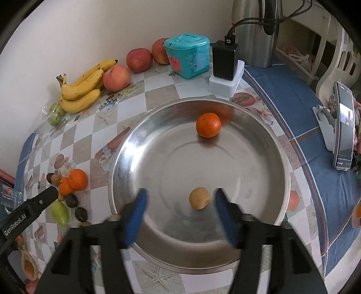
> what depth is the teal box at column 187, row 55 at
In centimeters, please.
Approx. 21.4 cm.
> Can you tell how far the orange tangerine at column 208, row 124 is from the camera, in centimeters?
Approx. 17.9 cm.
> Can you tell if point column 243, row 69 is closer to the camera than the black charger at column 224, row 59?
No.
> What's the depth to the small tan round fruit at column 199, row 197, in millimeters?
Approx. 153 mm.
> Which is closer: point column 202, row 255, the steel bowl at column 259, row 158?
Point column 202, row 255.
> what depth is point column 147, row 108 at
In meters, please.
Approx. 0.250 m.
